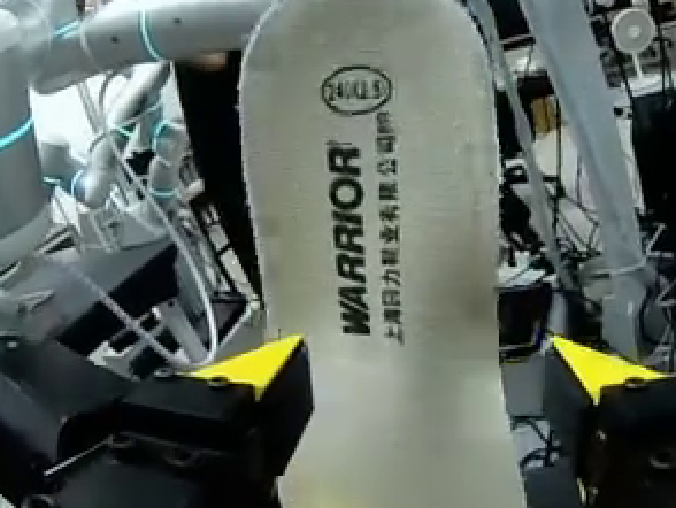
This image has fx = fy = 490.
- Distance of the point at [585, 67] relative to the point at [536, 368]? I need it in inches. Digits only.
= 25.2
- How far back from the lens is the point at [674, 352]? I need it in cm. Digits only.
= 92.8
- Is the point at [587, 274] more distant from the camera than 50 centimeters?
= yep
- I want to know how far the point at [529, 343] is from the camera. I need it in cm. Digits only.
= 98.5
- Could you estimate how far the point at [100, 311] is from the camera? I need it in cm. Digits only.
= 116.3
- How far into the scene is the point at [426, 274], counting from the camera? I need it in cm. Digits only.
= 13.8
